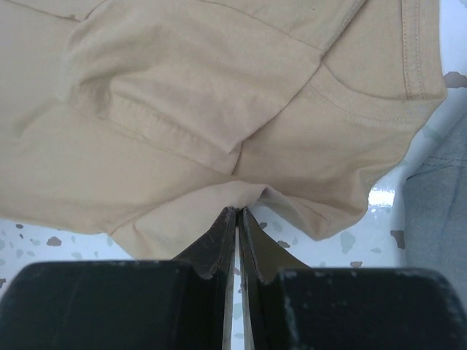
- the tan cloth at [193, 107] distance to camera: 0.242 meters
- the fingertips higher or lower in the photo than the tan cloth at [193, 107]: Lower
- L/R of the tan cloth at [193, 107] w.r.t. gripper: Left
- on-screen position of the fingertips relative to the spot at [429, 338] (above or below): Above
